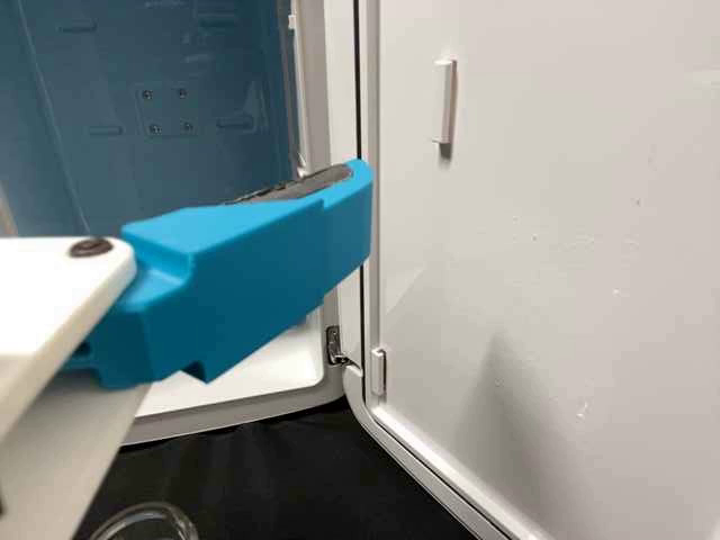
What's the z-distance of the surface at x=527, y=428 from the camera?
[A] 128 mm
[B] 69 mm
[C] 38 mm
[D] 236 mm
D

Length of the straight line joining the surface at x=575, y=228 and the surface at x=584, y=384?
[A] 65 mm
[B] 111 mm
A

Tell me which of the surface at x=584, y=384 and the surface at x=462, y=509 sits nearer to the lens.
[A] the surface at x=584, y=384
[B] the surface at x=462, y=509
A

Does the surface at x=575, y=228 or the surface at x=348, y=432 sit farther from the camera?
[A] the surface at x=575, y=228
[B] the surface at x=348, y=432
B

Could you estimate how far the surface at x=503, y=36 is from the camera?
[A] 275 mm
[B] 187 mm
B

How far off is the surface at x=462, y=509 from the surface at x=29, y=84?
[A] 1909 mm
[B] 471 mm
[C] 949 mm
B

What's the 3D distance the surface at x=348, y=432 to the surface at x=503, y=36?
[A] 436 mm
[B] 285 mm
B

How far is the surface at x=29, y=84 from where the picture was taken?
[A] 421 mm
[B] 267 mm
A

